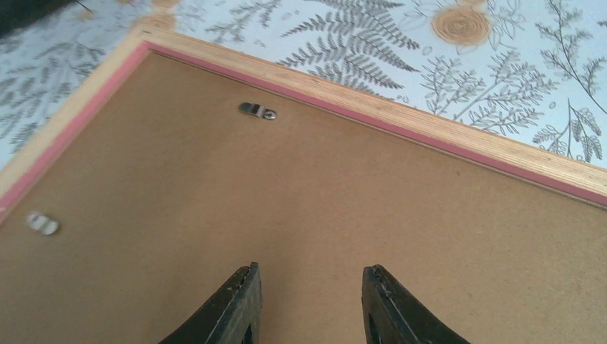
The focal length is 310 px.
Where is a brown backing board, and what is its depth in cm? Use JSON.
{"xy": [192, 189], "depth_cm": 17.4}
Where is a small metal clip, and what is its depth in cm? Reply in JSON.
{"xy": [251, 109], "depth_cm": 19.2}
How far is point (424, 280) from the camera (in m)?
0.146
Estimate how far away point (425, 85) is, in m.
0.204
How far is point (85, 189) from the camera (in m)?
0.179
